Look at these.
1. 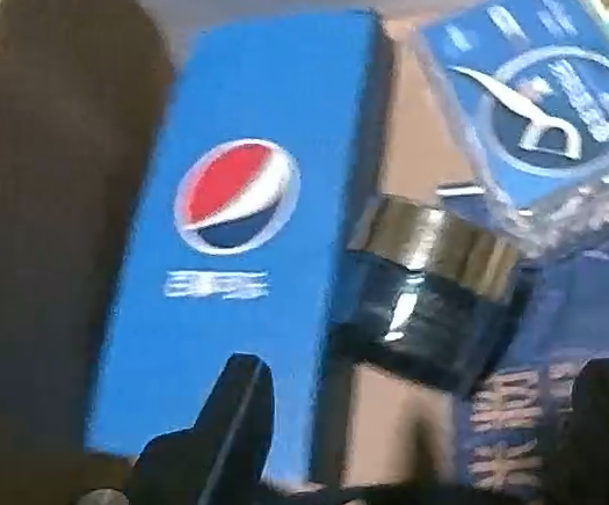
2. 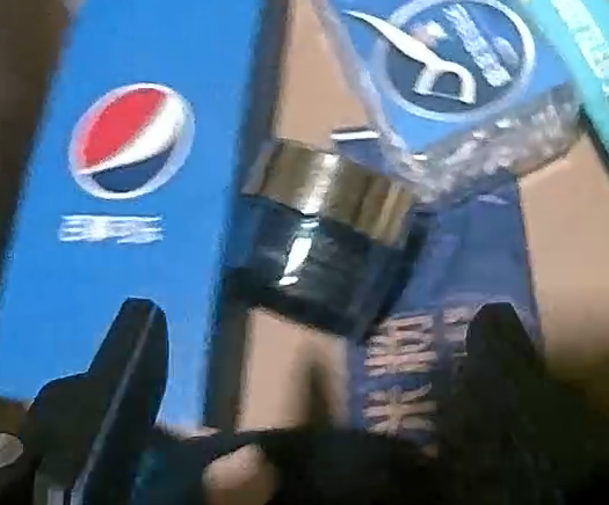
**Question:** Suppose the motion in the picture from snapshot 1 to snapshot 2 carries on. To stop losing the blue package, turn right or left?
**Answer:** left

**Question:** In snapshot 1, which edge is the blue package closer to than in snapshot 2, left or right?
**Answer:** right

